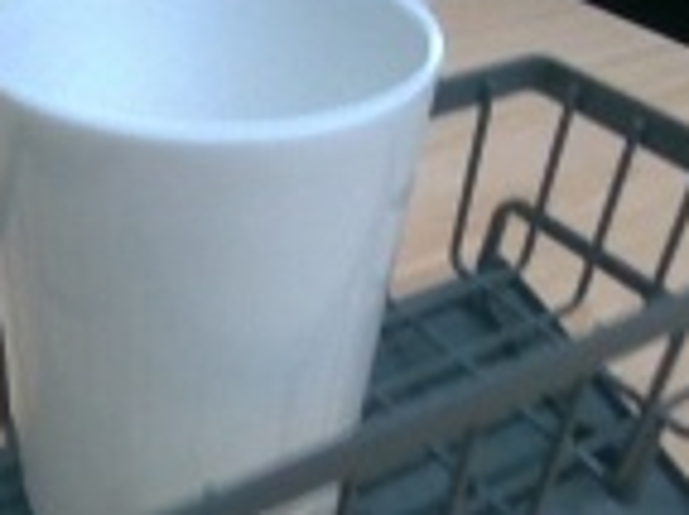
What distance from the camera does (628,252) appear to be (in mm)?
408

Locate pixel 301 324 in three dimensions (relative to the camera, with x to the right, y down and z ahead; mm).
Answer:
(-7, 10, 155)

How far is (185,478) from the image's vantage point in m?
0.165

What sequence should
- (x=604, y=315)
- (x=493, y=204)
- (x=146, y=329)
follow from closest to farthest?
1. (x=146, y=329)
2. (x=604, y=315)
3. (x=493, y=204)

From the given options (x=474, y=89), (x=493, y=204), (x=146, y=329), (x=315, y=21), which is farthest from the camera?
(x=493, y=204)

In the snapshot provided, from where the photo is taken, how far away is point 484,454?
26.5 centimetres

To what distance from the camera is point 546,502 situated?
26.7 cm

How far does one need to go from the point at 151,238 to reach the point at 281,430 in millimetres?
43

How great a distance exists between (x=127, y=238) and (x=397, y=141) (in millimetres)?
39

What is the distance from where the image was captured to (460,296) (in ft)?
0.963

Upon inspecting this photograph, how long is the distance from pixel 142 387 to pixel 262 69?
6.9 cm

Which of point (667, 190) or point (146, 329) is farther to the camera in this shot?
point (667, 190)

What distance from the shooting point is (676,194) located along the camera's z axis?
446 millimetres

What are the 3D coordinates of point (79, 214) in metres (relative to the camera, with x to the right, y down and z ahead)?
(-0.036, -0.006, 0.139)

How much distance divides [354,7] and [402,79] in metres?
0.018

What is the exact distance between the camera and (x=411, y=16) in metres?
0.173

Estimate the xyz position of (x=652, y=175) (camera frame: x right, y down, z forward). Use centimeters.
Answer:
(12.3, -3.2, 45.9)

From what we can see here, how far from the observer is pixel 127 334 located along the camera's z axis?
0.149m

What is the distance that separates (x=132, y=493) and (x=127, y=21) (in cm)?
8.4

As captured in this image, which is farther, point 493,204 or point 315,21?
point 493,204

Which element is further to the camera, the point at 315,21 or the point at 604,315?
the point at 604,315

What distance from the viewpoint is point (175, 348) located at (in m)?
0.150
